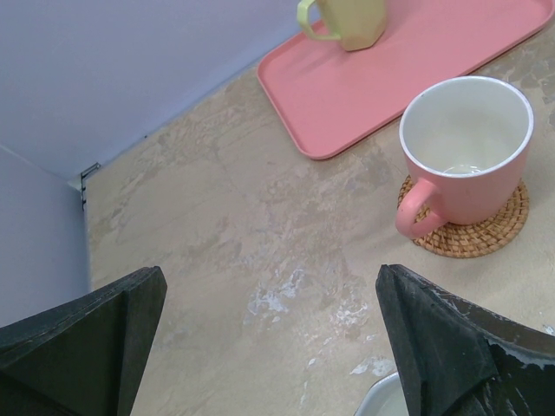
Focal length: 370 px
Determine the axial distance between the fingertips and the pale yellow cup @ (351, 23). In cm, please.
37.1 cm
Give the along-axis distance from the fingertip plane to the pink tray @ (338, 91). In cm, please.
33.3 cm
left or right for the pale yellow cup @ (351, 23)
right
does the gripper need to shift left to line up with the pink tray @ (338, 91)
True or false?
false
